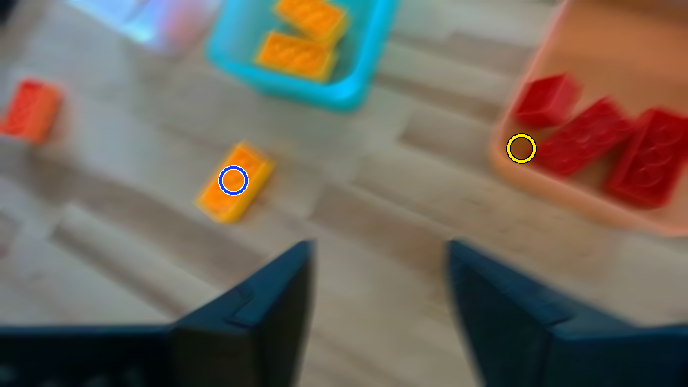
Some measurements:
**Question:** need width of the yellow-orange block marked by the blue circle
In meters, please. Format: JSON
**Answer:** {"value_m": 0.037}

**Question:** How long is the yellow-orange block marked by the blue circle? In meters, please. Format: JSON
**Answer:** {"value_m": 0.066}

